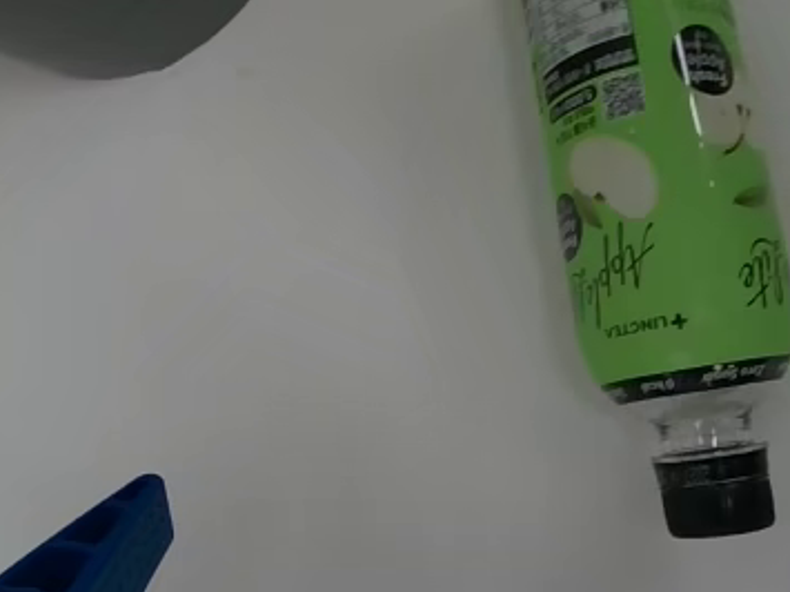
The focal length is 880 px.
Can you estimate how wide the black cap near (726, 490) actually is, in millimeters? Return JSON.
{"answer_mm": 29}
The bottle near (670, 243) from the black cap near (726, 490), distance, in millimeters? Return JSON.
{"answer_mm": 67}
